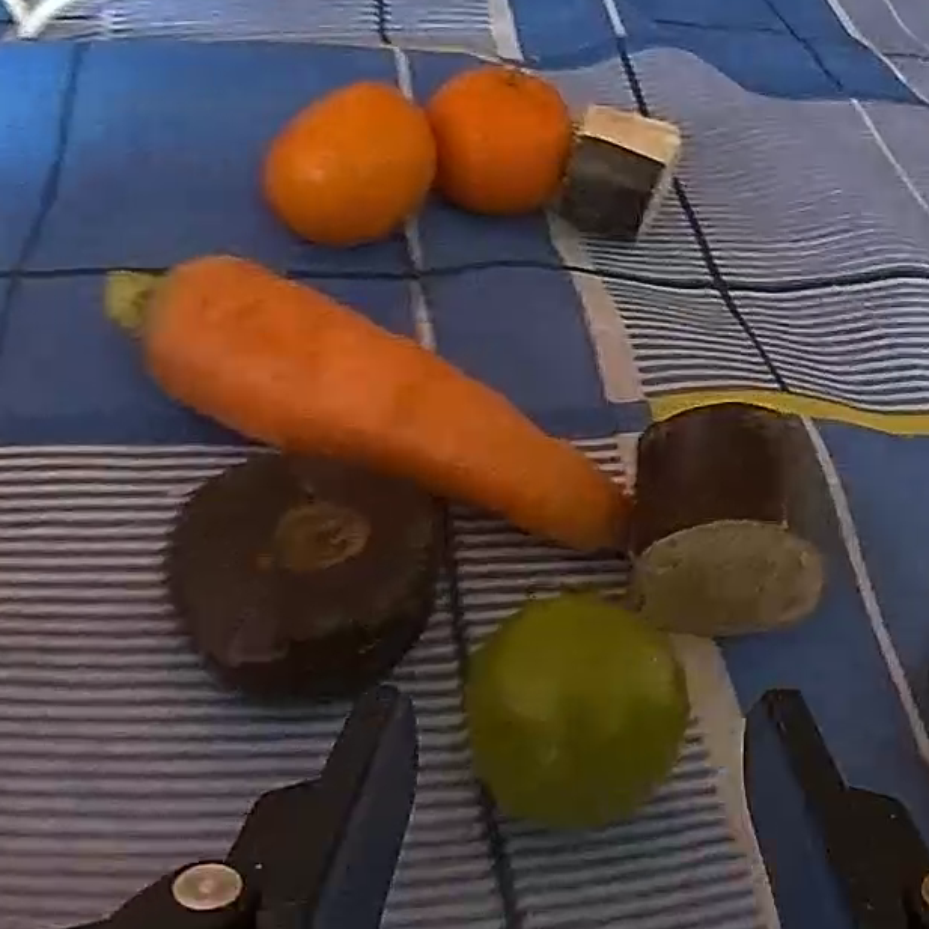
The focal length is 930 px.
1. Hauling the small orange fruit at x=354, y=161 over to the green fruit at x=580, y=711, which side of the small orange fruit at x=354, y=161 is the leading side, left or right?
right
2. A speaker who always confuses left and right asks for 'the left one' of the green fruit at x=580, y=711 and the small orange fruit at x=354, y=161 in this picture. Which do they actually want, the small orange fruit at x=354, y=161 or the green fruit at x=580, y=711?
the green fruit
3. Turn the image a quarter turn counterclockwise. Which of the green fruit at x=580, y=711 or the small orange fruit at x=354, y=161 would then be further left?
the small orange fruit
